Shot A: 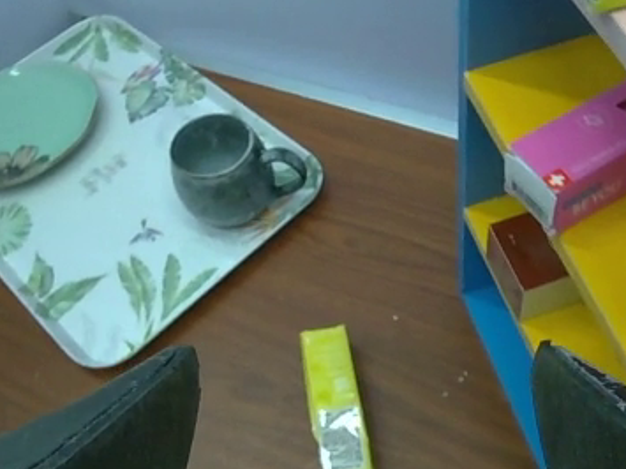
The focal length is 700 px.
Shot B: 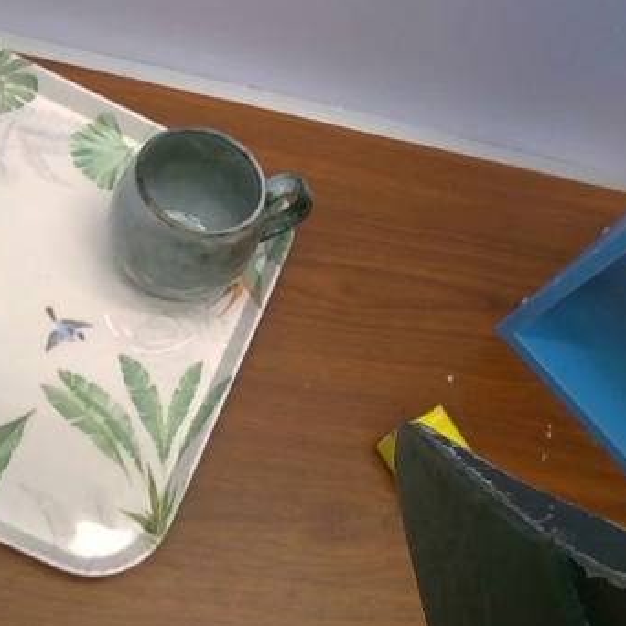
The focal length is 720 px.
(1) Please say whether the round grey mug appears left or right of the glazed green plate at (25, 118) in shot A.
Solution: Right.
